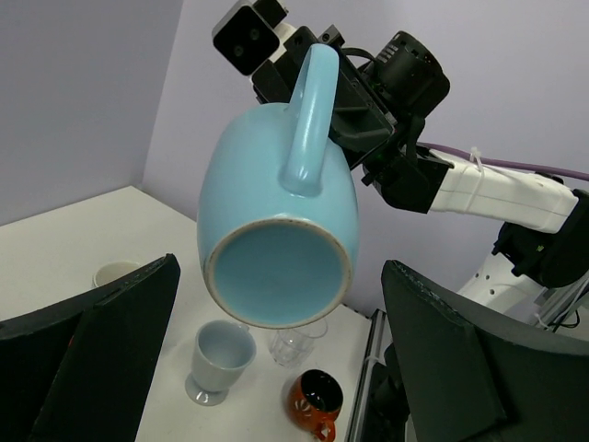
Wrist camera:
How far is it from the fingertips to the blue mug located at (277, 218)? 3 centimeters
